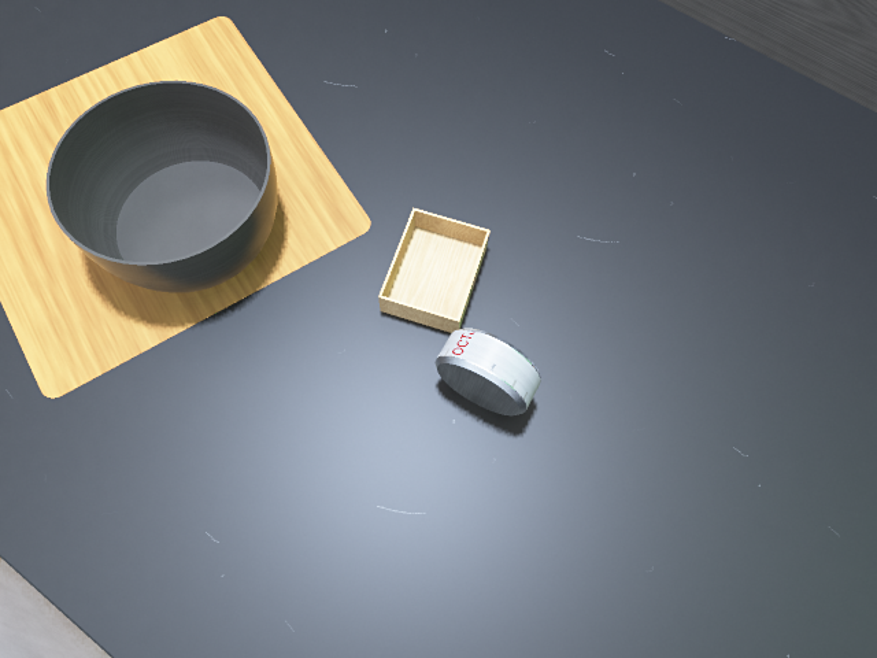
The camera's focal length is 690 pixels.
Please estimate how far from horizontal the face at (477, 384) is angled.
About 90 degrees.
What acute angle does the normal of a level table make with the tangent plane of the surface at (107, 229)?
About 26 degrees.
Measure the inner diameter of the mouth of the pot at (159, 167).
About 18 cm.
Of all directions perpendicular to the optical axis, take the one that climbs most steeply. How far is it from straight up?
About 68 degrees.
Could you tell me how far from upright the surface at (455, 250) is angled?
About 90 degrees.
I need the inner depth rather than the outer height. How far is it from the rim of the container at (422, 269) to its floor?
About 3 cm.
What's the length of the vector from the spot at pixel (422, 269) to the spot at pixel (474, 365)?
About 15 cm.
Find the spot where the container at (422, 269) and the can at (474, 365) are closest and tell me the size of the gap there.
About 2 cm.
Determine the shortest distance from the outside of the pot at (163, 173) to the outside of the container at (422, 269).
About 11 cm.
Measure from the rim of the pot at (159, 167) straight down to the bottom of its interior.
About 9 cm.
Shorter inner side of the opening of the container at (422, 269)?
About 7 cm.
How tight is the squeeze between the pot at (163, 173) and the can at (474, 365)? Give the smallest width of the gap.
About 19 cm.
